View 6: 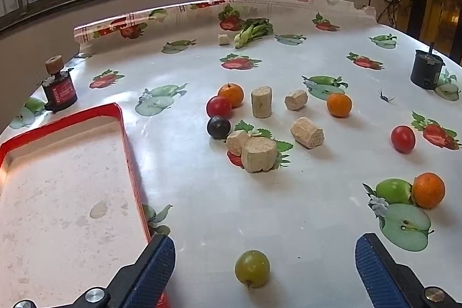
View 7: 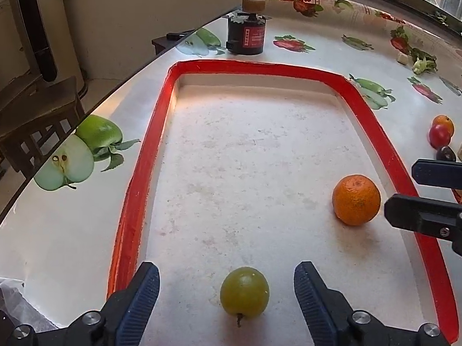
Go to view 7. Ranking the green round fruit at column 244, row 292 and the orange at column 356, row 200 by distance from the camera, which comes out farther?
The orange is farther.

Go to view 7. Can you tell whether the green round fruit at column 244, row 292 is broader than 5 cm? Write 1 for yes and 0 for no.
0

